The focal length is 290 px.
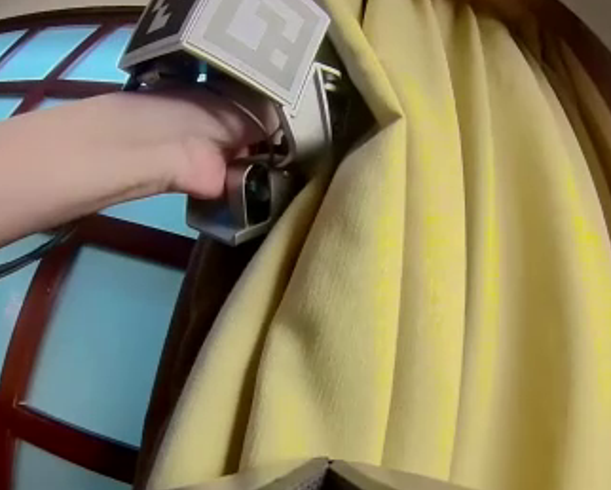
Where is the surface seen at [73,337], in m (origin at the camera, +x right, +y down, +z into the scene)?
(-0.296, 0.100, 0.297)

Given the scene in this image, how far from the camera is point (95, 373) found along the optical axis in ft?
0.935

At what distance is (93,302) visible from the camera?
0.322 metres

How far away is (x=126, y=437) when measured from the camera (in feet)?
0.839

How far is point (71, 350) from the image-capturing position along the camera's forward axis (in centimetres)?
29.0

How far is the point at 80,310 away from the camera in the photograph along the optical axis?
314 mm

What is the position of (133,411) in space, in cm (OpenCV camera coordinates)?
(-20.6, 18.2, 27.2)

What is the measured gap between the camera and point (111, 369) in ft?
0.954

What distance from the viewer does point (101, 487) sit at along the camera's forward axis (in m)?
0.219

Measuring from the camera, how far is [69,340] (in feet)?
0.965

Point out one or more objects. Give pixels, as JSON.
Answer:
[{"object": "curtain", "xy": [481, 261]}]
